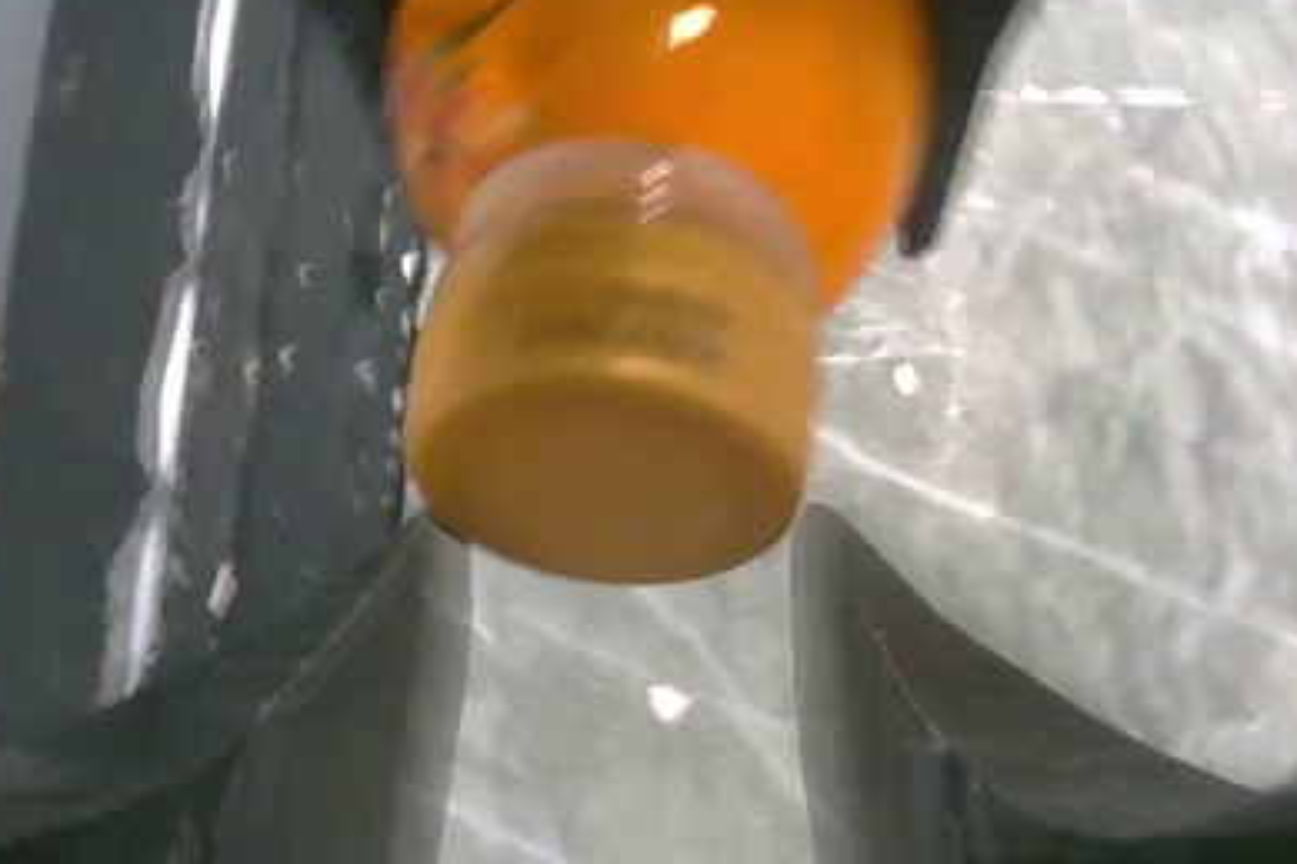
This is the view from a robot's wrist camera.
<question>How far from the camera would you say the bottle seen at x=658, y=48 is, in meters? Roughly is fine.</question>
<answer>~0.13 meters.</answer>
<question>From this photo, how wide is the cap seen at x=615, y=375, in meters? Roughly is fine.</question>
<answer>~0.04 meters.</answer>
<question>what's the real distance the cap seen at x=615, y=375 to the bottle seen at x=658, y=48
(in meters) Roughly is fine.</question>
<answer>~0.04 meters.</answer>
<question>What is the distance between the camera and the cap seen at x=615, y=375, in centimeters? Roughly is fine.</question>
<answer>~11 centimeters.</answer>
